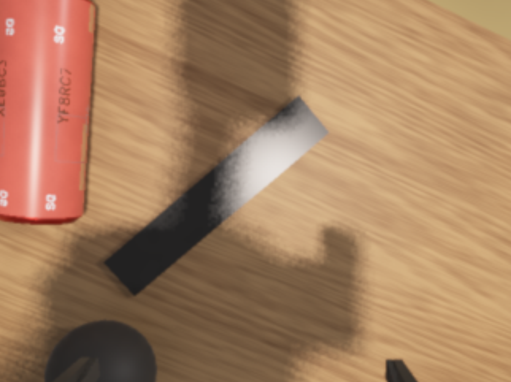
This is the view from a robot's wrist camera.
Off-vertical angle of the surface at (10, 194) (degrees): 81°
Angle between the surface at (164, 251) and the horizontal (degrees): 0°
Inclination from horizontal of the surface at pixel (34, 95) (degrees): 14°
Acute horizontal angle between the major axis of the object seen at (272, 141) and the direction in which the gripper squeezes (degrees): 40°
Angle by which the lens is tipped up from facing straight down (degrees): 4°
